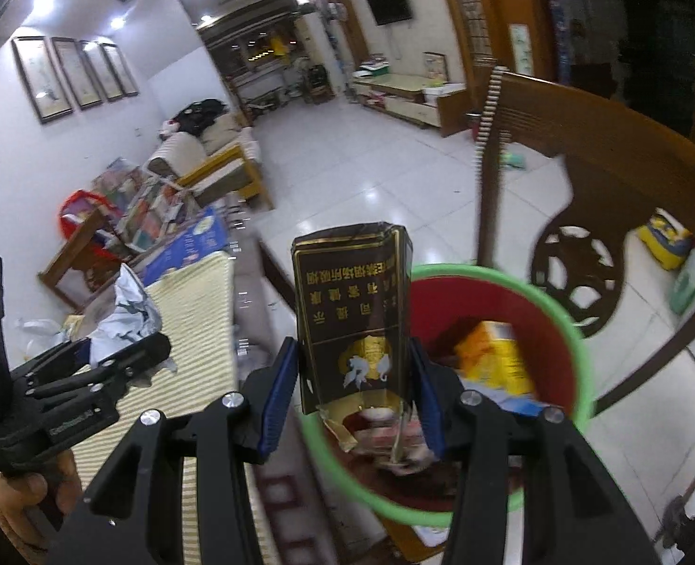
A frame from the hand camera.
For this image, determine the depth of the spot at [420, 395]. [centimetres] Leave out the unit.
9.3
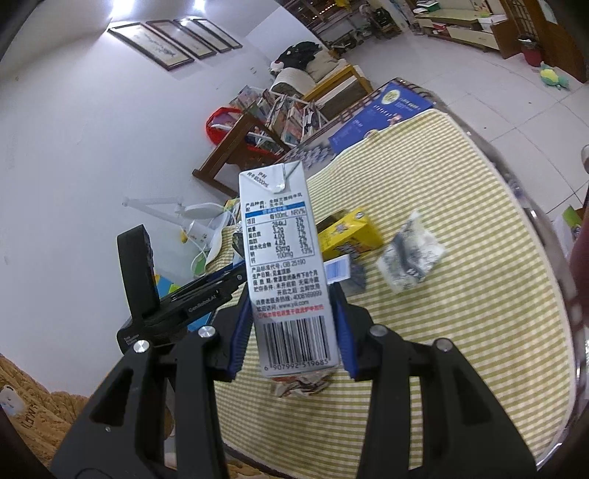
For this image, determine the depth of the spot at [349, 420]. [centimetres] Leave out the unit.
19.5
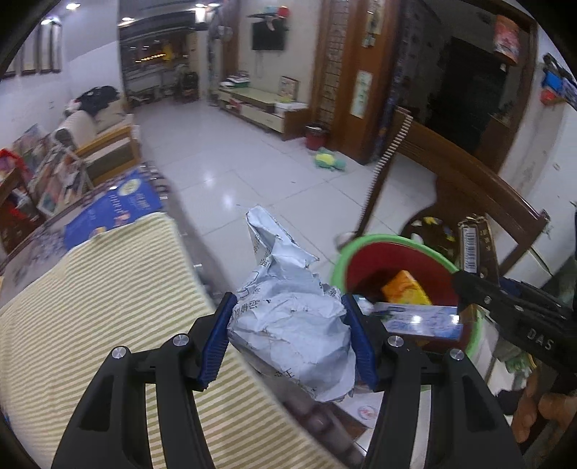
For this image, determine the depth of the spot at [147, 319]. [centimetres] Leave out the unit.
25.5
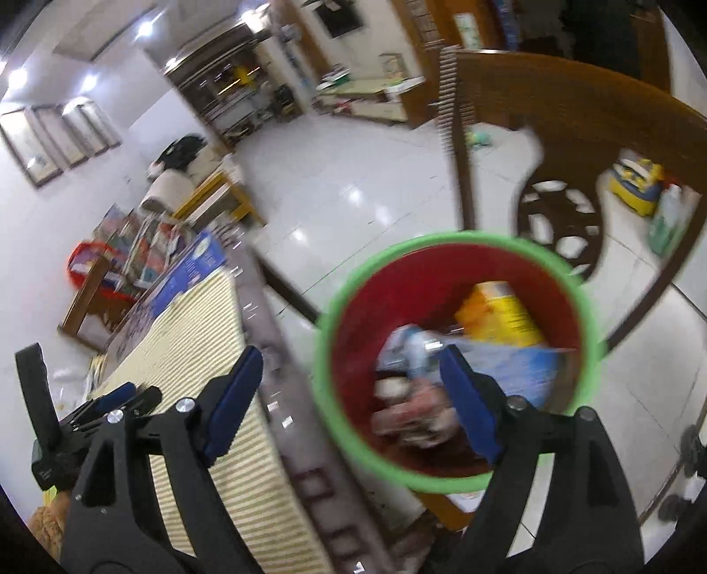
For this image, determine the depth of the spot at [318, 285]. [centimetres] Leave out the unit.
146.8
